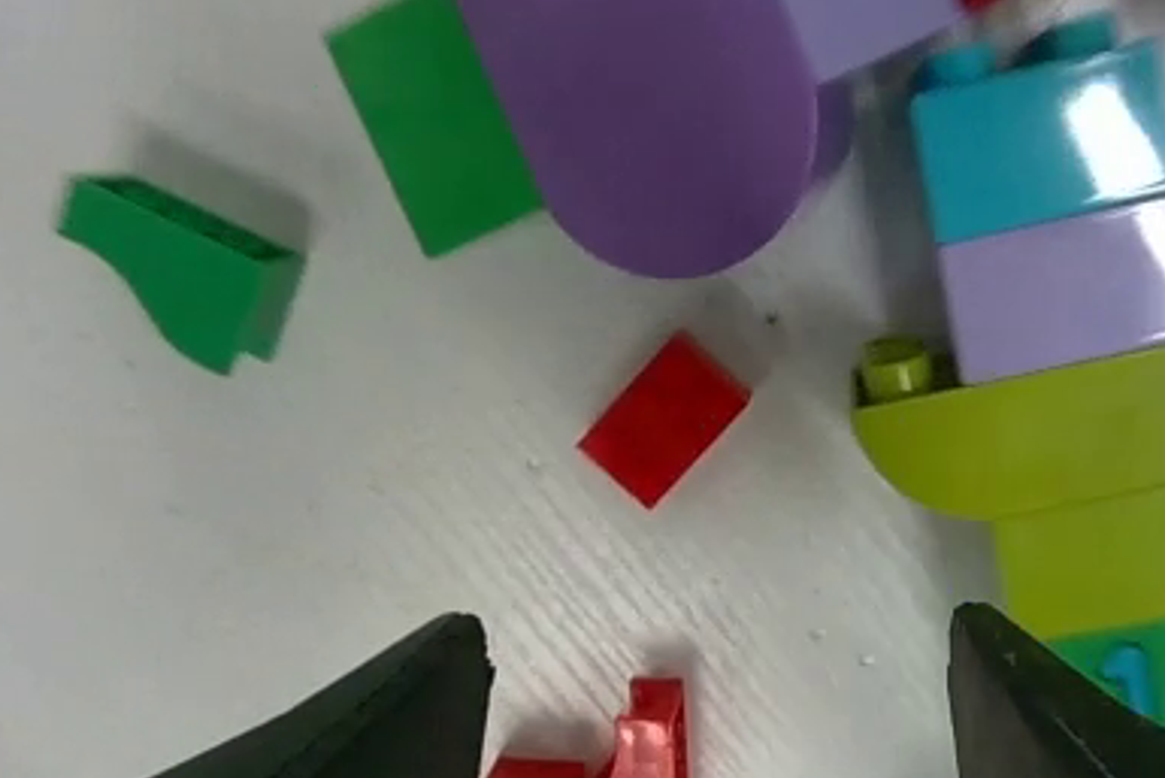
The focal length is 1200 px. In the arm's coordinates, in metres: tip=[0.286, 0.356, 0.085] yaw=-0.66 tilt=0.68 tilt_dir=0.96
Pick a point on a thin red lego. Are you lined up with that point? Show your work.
Thin red lego: pixel (676, 410)
Where the gripper would land if it went straight down: (741, 536)
Error right in the image ≈ -0.010 m
Error up in the image ≈ 0.023 m
Image right, in the arm's axes = (cos(yaw), sin(yaw)) = (cos(-0.66), sin(-0.66)) = (0.790, -0.613)
Image up, in the arm's axes = (-sin(yaw), cos(yaw)) = (0.613, 0.790)
Move = error right * image right + error up * image up = -0.010 * (0.790, -0.613) + 0.023 * (0.613, 0.790) = (0.006, 0.024) m
Goal = tip + move = (0.286, 0.356) + (0.006, 0.024) = (0.292, 0.380) m
Distance to move = sqrt(0.006^2 + 0.024^2) = 0.025 m
Lined up (within 0.02 m)? 0.025 >= 0.02, so no
